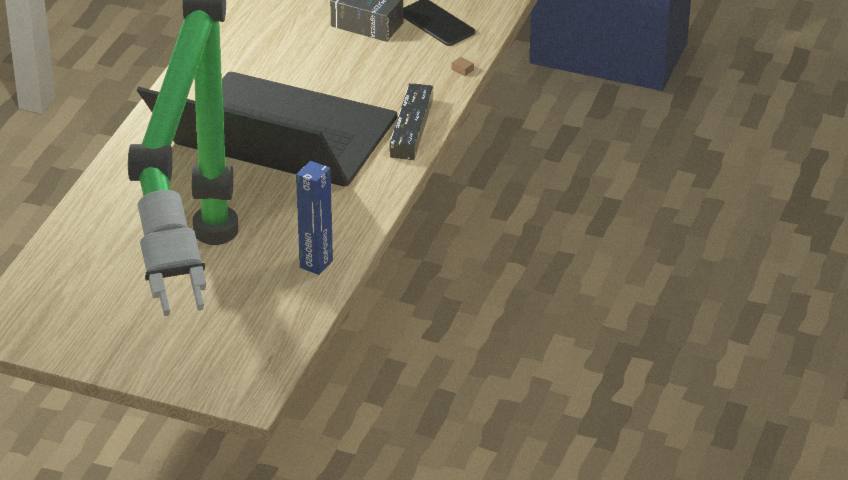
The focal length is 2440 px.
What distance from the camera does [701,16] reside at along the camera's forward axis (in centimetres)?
618.8

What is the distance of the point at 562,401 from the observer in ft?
16.61

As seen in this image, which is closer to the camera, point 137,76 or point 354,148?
point 354,148

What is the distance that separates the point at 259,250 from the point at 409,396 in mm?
856

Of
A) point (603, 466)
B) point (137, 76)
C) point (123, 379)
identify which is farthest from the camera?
point (137, 76)

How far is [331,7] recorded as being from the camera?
15.888 ft

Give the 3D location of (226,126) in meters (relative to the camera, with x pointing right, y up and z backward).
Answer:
(-0.354, 0.203, -4.378)

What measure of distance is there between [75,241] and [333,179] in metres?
0.48

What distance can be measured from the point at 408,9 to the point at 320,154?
0.66 metres

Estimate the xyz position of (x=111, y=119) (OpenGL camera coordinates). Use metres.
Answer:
(-0.746, 0.288, -5.837)

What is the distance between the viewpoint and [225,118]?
170.84 inches

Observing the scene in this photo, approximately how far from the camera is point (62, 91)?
5.93 m

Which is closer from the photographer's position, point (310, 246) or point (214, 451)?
point (310, 246)

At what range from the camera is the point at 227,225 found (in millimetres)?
4318

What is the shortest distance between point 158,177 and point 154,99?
0.38m

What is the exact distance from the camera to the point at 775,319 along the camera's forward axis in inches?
207.42

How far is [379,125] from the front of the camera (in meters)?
4.59
